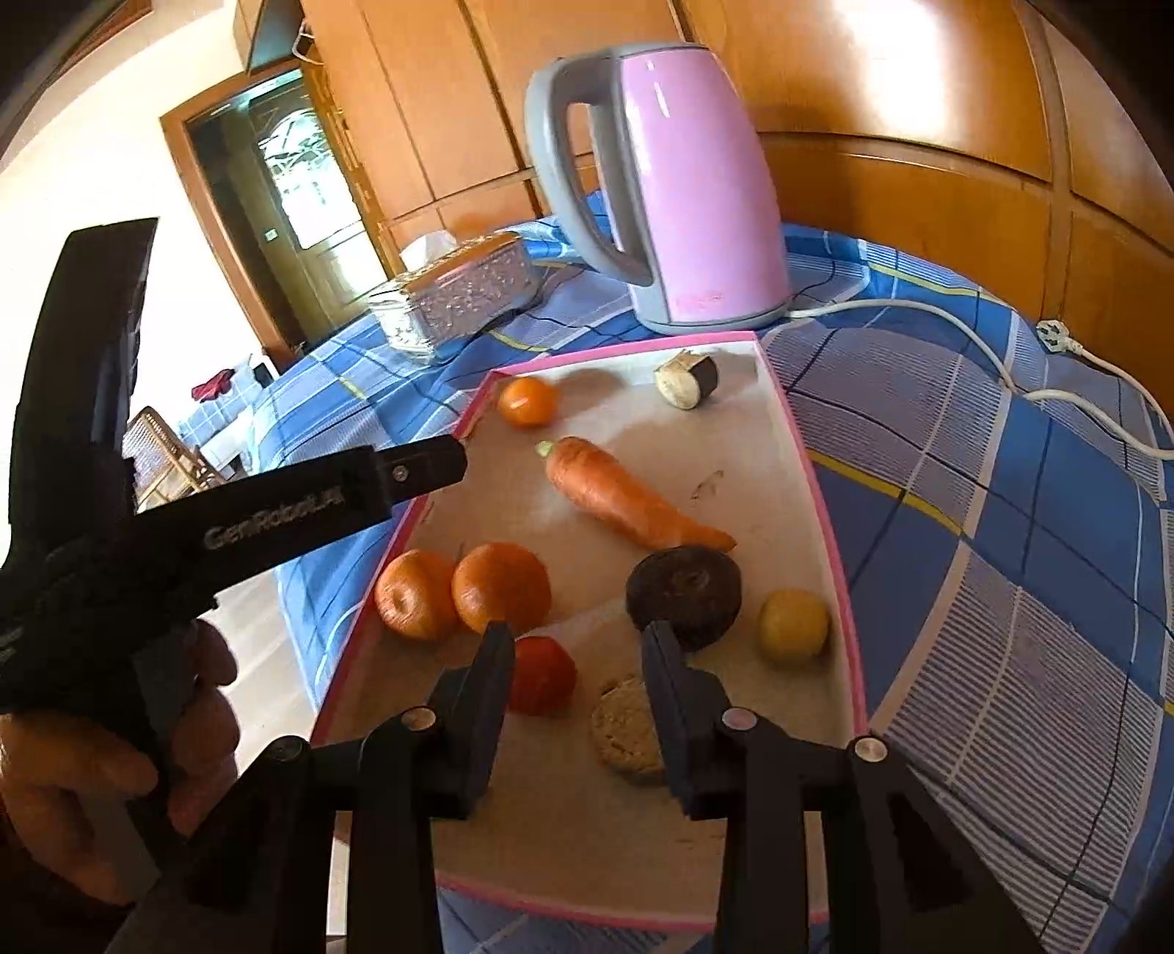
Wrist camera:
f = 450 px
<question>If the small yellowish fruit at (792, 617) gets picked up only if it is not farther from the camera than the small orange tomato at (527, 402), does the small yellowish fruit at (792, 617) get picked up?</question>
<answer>Yes.</answer>
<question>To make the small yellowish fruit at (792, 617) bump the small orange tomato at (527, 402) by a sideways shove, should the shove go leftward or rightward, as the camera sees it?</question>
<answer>Leftward.</answer>
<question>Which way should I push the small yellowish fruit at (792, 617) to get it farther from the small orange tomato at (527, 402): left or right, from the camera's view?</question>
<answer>Right.</answer>
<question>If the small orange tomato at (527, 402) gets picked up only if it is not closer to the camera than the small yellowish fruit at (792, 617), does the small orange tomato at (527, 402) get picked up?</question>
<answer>Yes.</answer>
